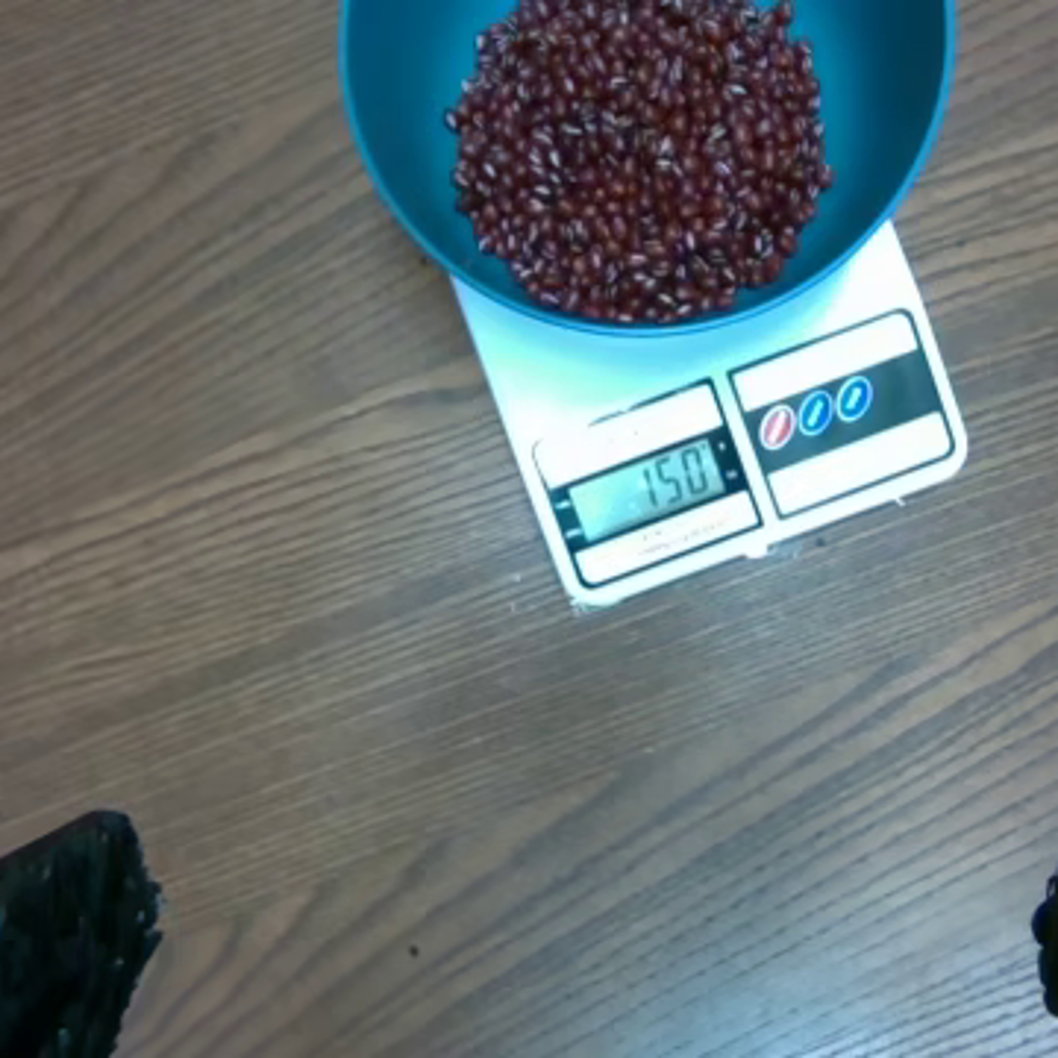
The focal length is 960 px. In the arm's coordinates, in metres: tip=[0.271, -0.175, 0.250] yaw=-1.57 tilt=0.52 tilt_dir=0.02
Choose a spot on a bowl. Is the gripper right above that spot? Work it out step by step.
Bowl: at (395, 42)
Where the gripper would land: (620, 671)
Gap right in the image ≈ -0.069 m
Gap up in the image ≈ 0.193 m
Image right, in the arm's axes = (cos(yaw), sin(yaw)) = (cos(-1.57), sin(-1.57)) = (0.001, -1.000)
Image up, in the arm's axes = (-sin(yaw), cos(yaw)) = (1.000, 0.001)
Move = gap right * image right + gap up * image up = -0.069 * (0.001, -1.000) + 0.193 * (1.000, 0.001) = (0.193, 0.069) m
Goal = tip + move = (0.271, -0.175) + (0.193, 0.069) = (0.464, -0.106) m
Length of the move = sqrt(0.193^2 + 0.069^2) = 0.205 m
Lined up (within 0.02 m)? 0.205 >= 0.02, so no
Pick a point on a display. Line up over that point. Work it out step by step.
Display: at (668, 483)
Where the gripper would land: (620, 671)
Gap right in the image ≈ 0.016 m
Gap up in the image ≈ 0.068 m
Image right, in the arm's axes = (cos(yaw), sin(yaw)) = (cos(-1.57), sin(-1.57)) = (0.001, -1.000)
Image up, in the arm's axes = (-sin(yaw), cos(yaw)) = (1.000, 0.001)
Move = gap right * image right + gap up * image up = 0.016 * (0.001, -1.000) + 0.068 * (1.000, 0.001) = (0.068, -0.016) m
Goal = tip + move = (0.271, -0.175) + (0.068, -0.016) = (0.339, -0.191) m
Length of the move = sqrt(0.068^2 + (-0.016)^2) = 0.070 m
Lined up already (within 0.02 m)? 0.070 >= 0.02, so no
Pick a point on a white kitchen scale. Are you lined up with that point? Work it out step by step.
White kitchen scale: at (715, 439)
Where the gripper would land: (620, 671)
Gap right in the image ≈ 0.033 m
Gap up in the image ≈ 0.084 m
Image right, in the arm's axes = (cos(yaw), sin(yaw)) = (cos(-1.57), sin(-1.57)) = (0.001, -1.000)
Image up, in the arm's axes = (-sin(yaw), cos(yaw)) = (1.000, 0.001)
Move = gap right * image right + gap up * image up = 0.033 * (0.001, -1.000) + 0.084 * (1.000, 0.001) = (0.084, -0.033) m
Goal = tip + move = (0.271, -0.175) + (0.084, -0.033) = (0.355, -0.208) m
Length of the move = sqrt(0.084^2 + (-0.033)^2) = 0.090 m
Lined up (within 0.02 m)? 0.090 >= 0.02, so no
